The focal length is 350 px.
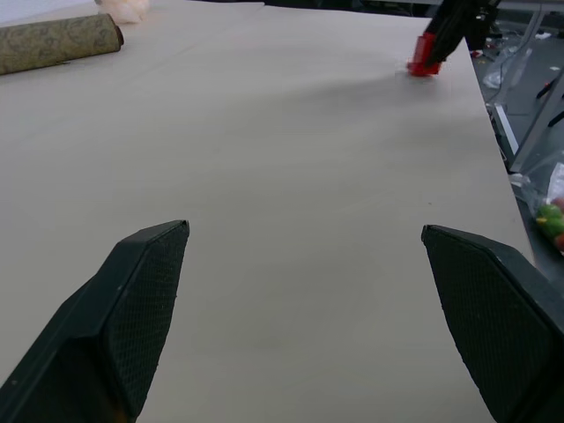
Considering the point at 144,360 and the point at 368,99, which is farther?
the point at 368,99

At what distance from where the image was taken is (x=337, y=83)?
1.362 feet

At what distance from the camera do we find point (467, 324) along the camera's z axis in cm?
7.7

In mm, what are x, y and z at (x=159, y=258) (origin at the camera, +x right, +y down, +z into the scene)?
(-28, 10, 79)

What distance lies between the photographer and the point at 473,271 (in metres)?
0.08

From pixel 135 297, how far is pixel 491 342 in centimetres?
7.1

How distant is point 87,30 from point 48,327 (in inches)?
20.51

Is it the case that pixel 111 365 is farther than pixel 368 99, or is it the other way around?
pixel 368 99

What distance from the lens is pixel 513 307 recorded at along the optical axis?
6.4 centimetres

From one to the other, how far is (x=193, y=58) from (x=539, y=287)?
0.50m

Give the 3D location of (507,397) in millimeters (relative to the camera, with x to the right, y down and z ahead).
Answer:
(42, 35, 64)

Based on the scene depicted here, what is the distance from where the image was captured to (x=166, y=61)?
0.46m

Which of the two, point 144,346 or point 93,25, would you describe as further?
point 93,25

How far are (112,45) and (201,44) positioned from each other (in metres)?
0.12

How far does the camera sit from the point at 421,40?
1.352ft

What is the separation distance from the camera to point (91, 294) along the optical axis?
0.202 ft

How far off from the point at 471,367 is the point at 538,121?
1.52 metres

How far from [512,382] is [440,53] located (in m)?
0.43

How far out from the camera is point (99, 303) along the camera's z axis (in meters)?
0.06

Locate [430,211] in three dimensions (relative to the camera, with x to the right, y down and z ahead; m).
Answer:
(0.104, -0.001, 0.244)

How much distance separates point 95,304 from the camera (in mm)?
60
